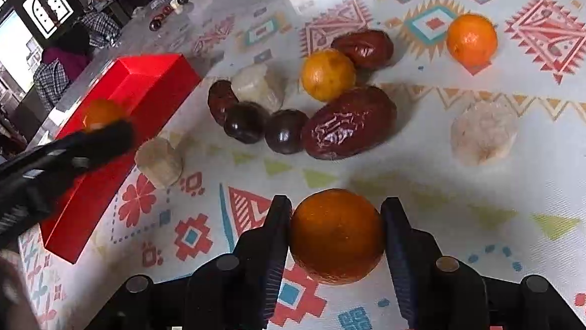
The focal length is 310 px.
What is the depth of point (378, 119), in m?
0.149
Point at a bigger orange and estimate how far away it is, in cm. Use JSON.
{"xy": [336, 237], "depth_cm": 9.9}
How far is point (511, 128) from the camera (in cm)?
12.3
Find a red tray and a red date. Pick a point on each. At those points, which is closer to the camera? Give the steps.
Red tray: at (169, 83), depth ≈ 26.2 cm
Red date: at (353, 123), depth ≈ 14.8 cm
Comparison: 14.8 < 26.2
Answer: red date
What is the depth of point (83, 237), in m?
0.196
